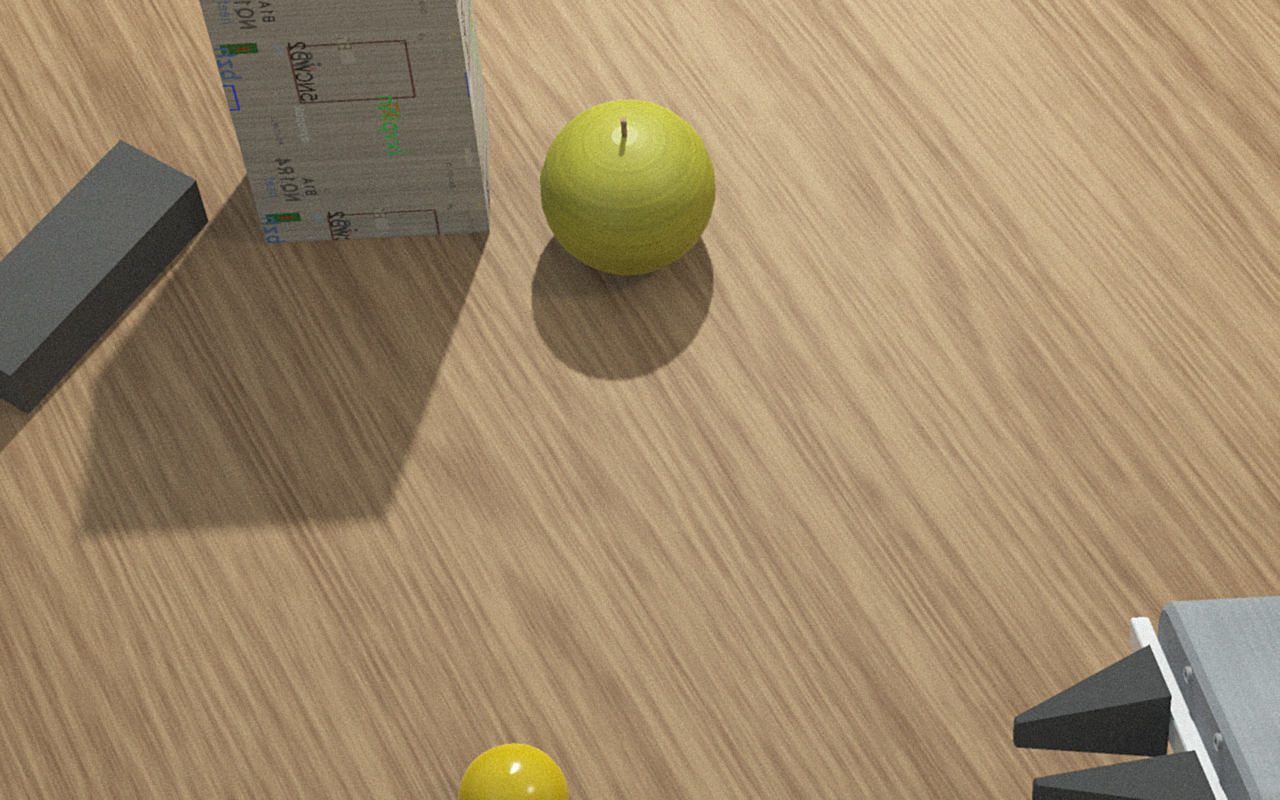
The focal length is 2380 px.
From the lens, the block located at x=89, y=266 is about 982 millimetres away.
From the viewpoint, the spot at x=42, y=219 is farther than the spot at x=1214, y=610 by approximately 270 millimetres.
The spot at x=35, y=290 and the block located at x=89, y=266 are 24 millimetres apart.
